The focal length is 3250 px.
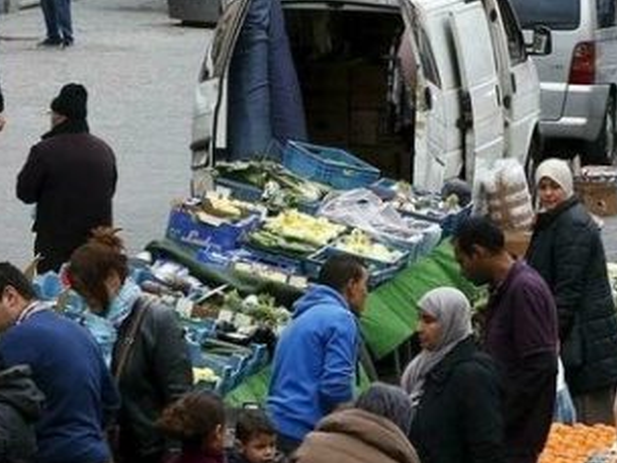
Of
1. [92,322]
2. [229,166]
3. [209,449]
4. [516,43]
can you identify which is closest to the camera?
[209,449]

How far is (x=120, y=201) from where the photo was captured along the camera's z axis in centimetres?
2416

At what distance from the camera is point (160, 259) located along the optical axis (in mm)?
16784

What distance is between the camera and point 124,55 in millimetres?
35192

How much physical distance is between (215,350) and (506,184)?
1.57 m

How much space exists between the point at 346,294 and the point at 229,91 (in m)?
7.06

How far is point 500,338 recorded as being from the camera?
42.3 ft

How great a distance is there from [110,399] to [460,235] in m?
1.74

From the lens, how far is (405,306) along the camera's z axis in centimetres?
1671

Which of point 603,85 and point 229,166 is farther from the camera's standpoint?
point 603,85

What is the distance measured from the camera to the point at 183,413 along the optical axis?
10.8 m

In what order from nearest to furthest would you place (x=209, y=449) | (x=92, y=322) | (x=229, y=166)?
(x=209, y=449) → (x=92, y=322) → (x=229, y=166)

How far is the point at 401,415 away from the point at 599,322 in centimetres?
325

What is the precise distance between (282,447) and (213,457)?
1802 millimetres

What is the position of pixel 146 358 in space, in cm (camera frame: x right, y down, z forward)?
(-61, 48, 1236)

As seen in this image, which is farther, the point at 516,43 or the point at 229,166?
the point at 516,43

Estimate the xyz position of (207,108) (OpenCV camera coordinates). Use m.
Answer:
(-0.61, -0.75, 19.67)

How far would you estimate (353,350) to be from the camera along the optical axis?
12698 mm

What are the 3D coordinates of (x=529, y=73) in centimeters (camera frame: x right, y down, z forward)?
(153, -109, 2245)

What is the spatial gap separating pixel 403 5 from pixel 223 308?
4631mm

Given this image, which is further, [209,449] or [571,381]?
[571,381]

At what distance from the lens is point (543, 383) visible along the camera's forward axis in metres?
12.9

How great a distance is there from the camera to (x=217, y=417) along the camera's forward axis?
10834mm
